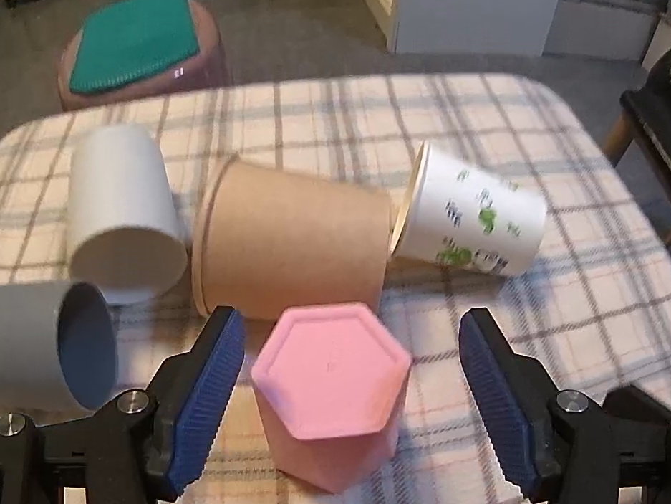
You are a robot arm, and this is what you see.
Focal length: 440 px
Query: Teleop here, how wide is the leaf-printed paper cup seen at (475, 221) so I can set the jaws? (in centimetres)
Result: About 5.8 cm across.
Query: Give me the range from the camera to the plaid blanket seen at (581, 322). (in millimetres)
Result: The depth is 248 mm.
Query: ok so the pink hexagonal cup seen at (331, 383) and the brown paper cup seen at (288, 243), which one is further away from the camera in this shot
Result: That's the brown paper cup.
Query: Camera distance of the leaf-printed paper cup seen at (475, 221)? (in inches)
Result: It's about 9.2 in away.
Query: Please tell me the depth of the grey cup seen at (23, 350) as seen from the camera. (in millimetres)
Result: Looks like 155 mm.
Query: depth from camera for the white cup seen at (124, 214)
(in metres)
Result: Approximately 0.208 m.
